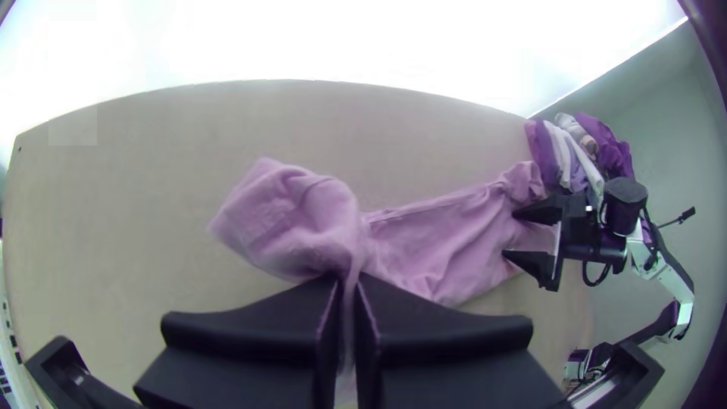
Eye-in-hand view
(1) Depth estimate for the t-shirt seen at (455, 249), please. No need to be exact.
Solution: Maybe 29 cm.
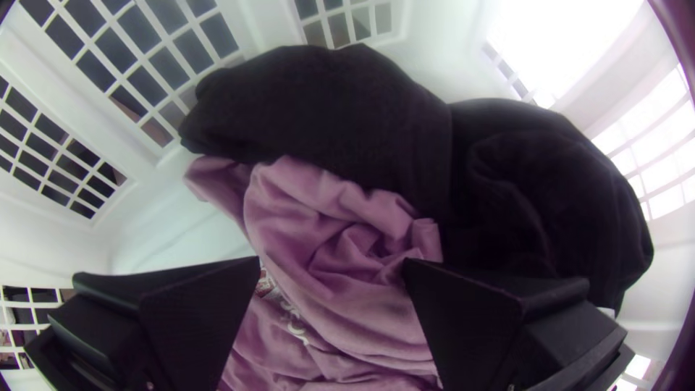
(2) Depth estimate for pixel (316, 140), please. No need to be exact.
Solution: Maybe 12 cm.
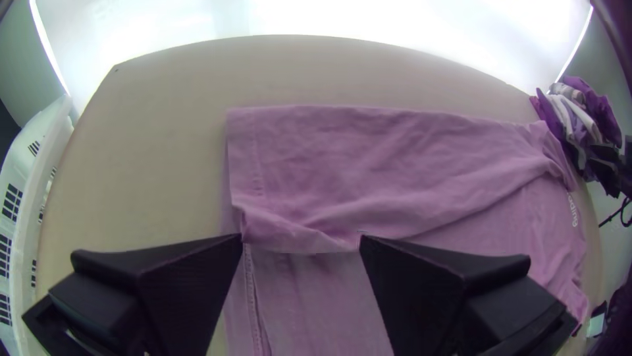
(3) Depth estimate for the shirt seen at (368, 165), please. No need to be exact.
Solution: Maybe 18 cm.
